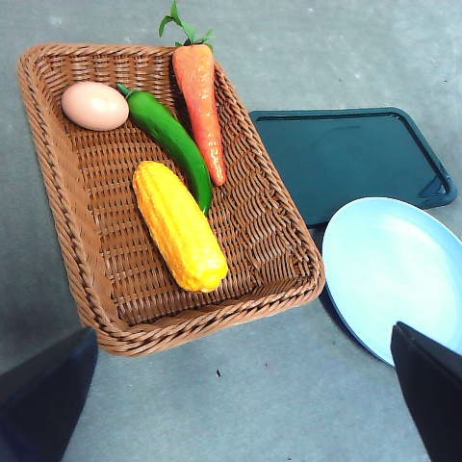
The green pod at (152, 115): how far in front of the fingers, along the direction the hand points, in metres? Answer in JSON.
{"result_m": 0.333}
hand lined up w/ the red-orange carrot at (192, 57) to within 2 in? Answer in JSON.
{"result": false}
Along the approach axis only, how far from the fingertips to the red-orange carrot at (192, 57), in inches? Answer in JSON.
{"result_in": 13.9}
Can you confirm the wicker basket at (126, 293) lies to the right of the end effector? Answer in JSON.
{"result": false}
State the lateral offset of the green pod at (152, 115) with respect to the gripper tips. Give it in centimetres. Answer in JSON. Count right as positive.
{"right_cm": -9.2}
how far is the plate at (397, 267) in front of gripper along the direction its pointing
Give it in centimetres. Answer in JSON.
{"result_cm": 33.5}
